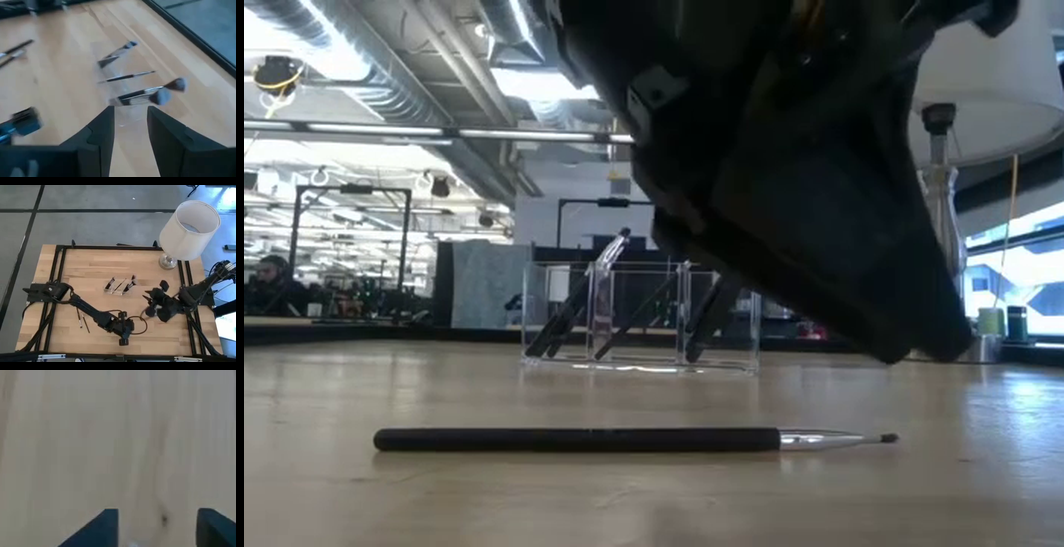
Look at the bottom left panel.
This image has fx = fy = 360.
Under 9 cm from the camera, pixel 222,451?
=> No
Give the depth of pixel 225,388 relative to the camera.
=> 15.6 cm
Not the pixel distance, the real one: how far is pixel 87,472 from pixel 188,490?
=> 3.9 cm
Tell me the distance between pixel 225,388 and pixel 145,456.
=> 4.8 cm
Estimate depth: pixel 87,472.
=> 13.6 cm
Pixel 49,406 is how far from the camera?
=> 14.6 cm
